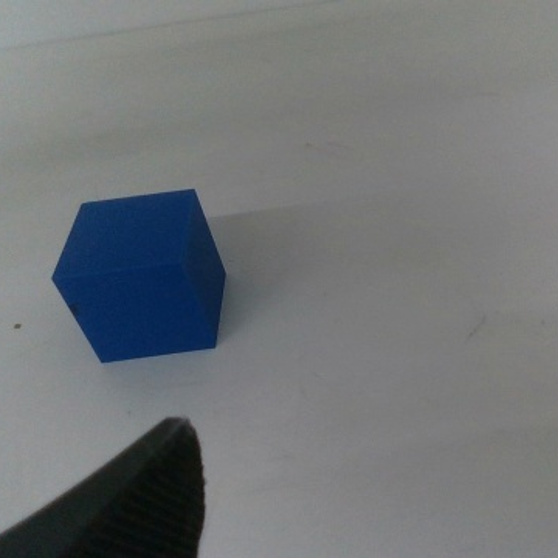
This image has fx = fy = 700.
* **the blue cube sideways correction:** 10 cm left
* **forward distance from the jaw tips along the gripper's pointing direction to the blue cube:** 16 cm
